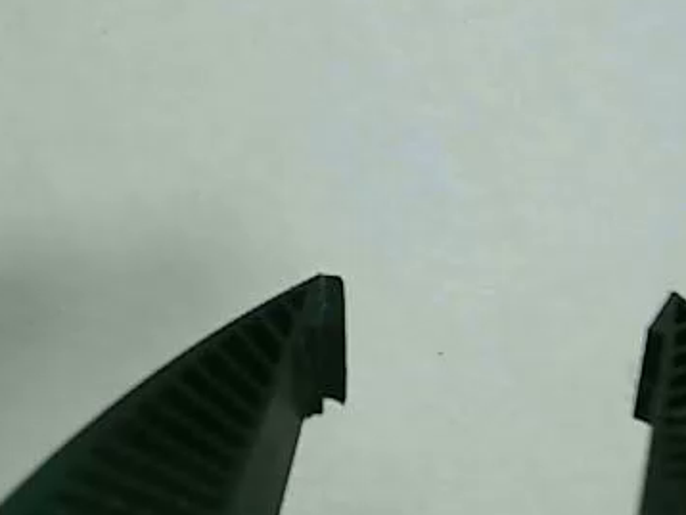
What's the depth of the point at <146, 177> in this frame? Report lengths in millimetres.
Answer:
Around 170 millimetres
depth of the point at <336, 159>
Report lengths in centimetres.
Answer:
Around 18 centimetres
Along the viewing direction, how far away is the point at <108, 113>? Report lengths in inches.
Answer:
Around 7 inches
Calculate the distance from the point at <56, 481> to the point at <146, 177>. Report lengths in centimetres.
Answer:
Around 9 centimetres
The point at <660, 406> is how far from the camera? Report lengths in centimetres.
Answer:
Around 10 centimetres
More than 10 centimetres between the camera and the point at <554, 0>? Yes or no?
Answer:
Yes
